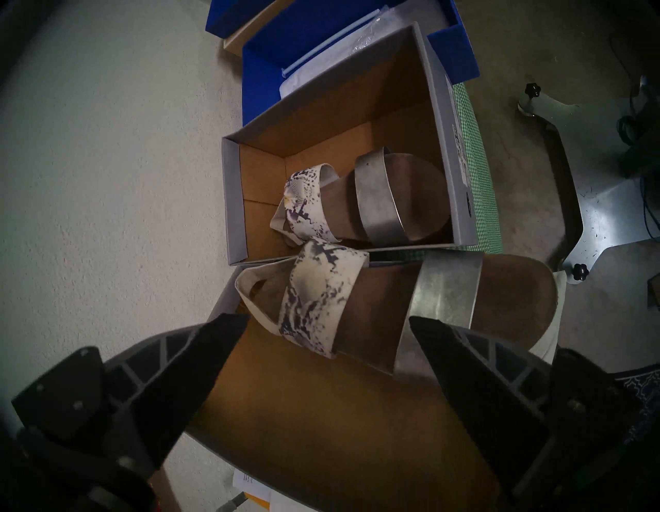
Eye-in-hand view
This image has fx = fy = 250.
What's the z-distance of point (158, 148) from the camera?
Somewhere near 12.1 inches.
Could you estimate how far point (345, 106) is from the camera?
It's about 10.8 inches away.
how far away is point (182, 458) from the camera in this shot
Point (182, 458) sits about 10.6 inches away.
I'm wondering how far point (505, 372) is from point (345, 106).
Looks like 11.5 inches.
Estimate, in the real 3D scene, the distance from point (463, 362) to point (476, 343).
They're about 0.3 inches apart.
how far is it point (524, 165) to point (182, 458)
Somewhere around 52.1 inches.
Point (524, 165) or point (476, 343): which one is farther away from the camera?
I'd go with point (524, 165).
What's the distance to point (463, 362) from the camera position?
Looks like 3.0 inches.
